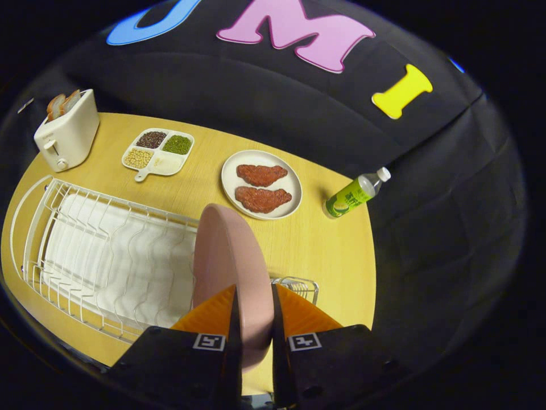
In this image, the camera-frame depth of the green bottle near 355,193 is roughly 0.40 meters.
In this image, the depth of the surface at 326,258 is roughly 0.42 meters.
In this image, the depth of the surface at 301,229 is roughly 0.43 meters.
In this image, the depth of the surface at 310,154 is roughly 0.71 meters.
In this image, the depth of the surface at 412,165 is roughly 0.67 meters.
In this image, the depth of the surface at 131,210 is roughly 0.28 meters.
